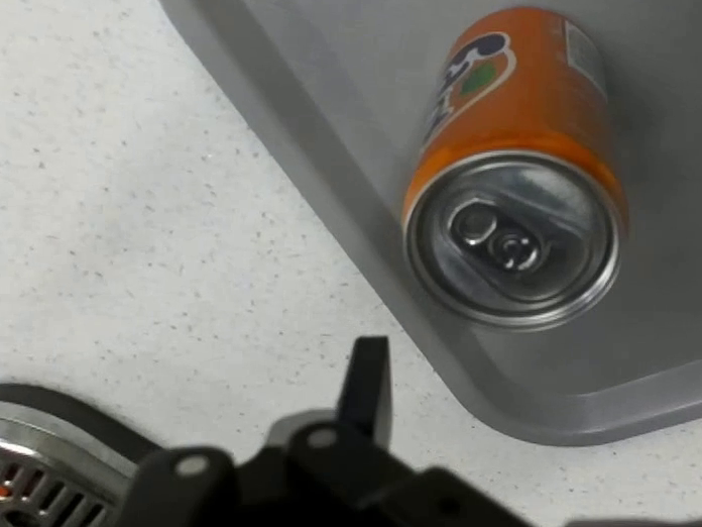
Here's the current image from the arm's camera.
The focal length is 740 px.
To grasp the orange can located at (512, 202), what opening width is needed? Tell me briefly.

The true width of the orange can located at (512, 202) is 2 in.

